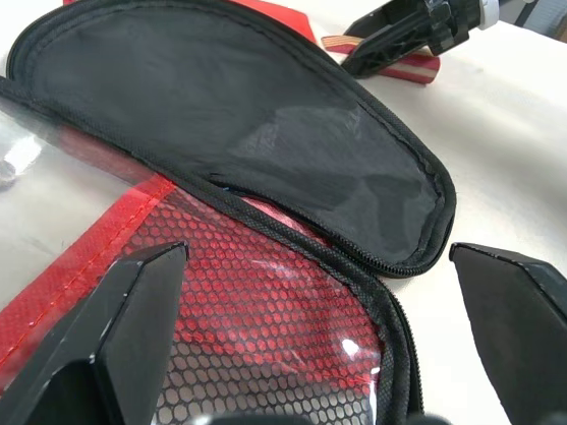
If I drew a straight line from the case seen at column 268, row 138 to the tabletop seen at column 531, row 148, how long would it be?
23.9 centimeters
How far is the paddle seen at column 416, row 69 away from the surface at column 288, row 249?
26.1 centimeters
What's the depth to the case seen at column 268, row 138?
24.4 centimeters
